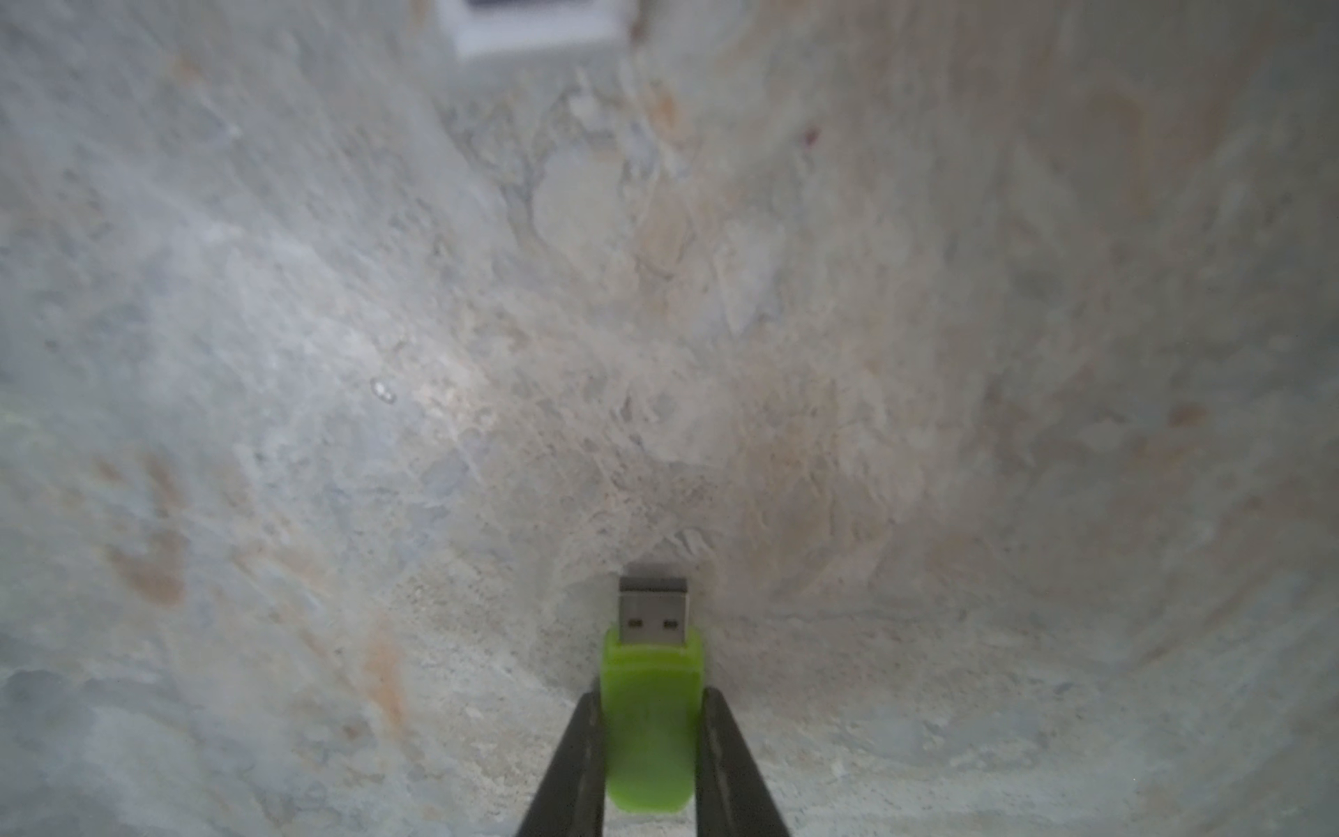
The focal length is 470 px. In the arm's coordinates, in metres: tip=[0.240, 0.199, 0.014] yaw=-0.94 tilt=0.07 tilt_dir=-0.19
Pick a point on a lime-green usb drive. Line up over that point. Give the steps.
Lime-green usb drive: at (653, 658)
Where the gripper would land: (653, 710)
Error right in the picture: about 0.000 m
Error up in the picture: about 0.019 m
Picture right, in the arm's axes = (cos(yaw), sin(yaw)) = (cos(-0.94), sin(-0.94)) = (0.590, -0.808)
Picture up, in the arm's axes = (-sin(yaw), cos(yaw)) = (0.808, 0.590)
Move = error right * picture right + error up * picture up = 0.000 * (0.590, -0.808) + 0.019 * (0.808, 0.590) = (0.015, 0.011) m
Goal = tip + move = (0.240, 0.199) + (0.015, 0.011) = (0.255, 0.210) m
Length of the move = sqrt(0.015^2 + 0.011^2) = 0.019 m
Lined up before the move (within 0.02 m)? 0.019 < 0.02, so yes
